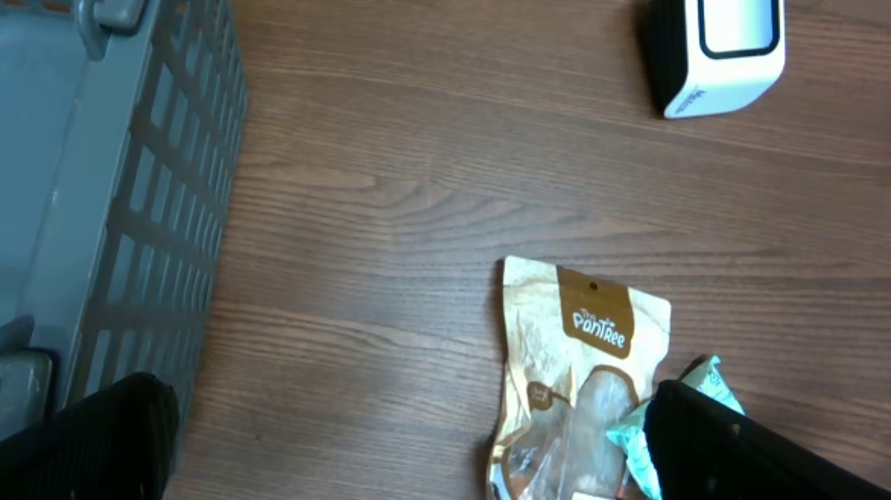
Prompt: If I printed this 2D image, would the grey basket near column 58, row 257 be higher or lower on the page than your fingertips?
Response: The grey basket near column 58, row 257 is higher in the 2D image.

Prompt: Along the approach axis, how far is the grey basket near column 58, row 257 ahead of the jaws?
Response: 0.047 m ahead.

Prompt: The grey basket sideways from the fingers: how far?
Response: My estimate is 0.096 m to the left.

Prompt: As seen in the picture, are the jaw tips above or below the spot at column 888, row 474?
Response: The jaw tips appear above the spot at column 888, row 474 in the picture.

